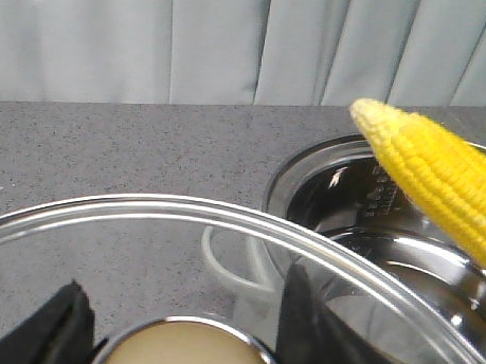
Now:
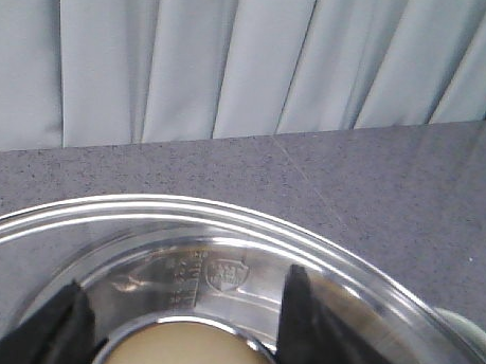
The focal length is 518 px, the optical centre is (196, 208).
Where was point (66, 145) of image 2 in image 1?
[256, 103]
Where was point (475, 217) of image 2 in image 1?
out of view
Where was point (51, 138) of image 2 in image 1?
[246, 95]
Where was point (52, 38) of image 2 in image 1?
[263, 8]
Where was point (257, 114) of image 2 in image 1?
[432, 86]
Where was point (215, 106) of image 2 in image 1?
[392, 76]
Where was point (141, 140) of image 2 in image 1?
[320, 103]
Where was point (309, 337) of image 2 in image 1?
on the gripper
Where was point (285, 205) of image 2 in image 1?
hidden
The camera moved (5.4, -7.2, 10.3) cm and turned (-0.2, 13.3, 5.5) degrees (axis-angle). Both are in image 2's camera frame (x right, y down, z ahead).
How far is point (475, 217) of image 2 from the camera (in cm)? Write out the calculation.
In image 1: out of view, so can't triangulate
Depth by eye: about 61.9 cm
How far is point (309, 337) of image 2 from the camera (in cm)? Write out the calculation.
In image 1: it moves with the camera, so can't triangulate
Depth by eye: about 10.4 cm
